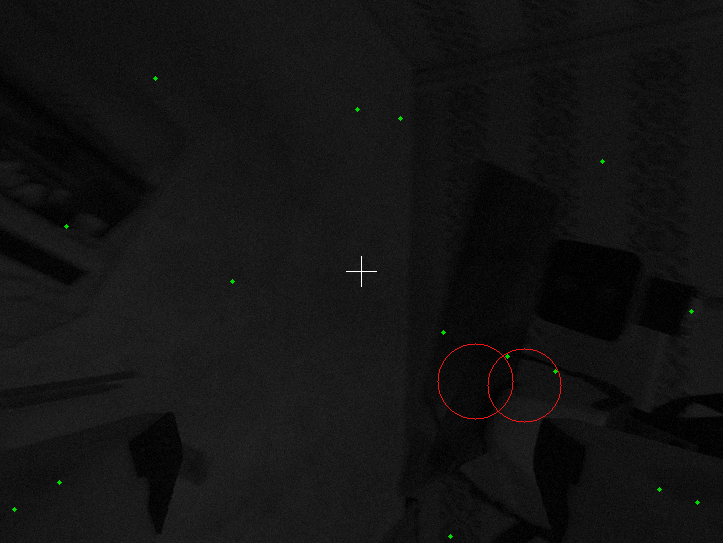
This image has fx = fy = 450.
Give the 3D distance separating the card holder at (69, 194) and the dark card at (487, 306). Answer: The distance is about 0.184 metres.
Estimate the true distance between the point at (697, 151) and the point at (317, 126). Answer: I'd say 0.517 metres.
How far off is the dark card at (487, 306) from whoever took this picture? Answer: It's roughly 0.118 metres from the lens.
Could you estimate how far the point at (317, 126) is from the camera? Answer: About 0.461 metres from the camera.
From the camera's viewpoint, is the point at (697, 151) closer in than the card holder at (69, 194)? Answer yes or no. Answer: No
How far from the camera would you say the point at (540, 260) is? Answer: About 0.133 metres from the camera.
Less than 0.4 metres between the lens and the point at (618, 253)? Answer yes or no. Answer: Yes
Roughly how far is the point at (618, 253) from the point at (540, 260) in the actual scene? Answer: approx 0.089 metres
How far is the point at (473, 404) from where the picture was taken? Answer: Somewhere near 0.127 metres.
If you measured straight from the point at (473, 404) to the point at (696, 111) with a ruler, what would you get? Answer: Estimated: 0.684 metres.
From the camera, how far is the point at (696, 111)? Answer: 0.593 metres from the camera.
